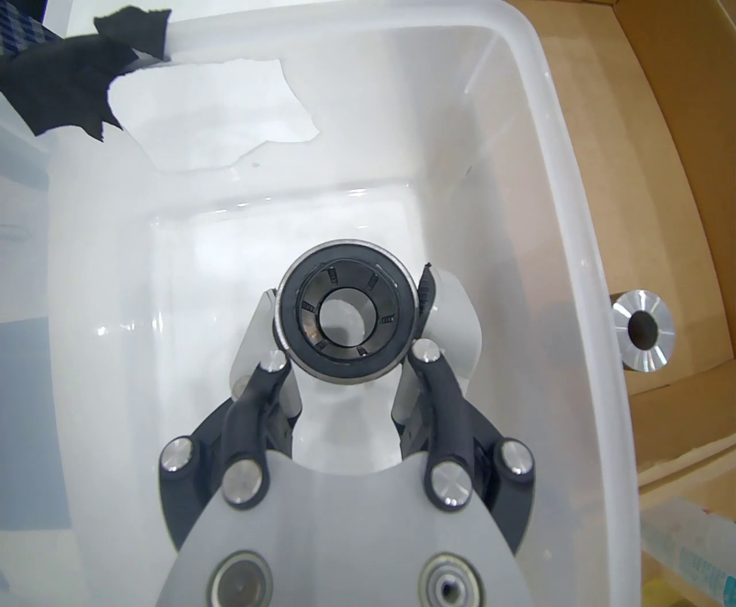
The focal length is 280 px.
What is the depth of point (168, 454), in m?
0.066
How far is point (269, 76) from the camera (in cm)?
9.4
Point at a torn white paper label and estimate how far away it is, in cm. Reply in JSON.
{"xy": [218, 115], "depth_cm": 10.7}
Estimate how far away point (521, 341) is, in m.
0.100
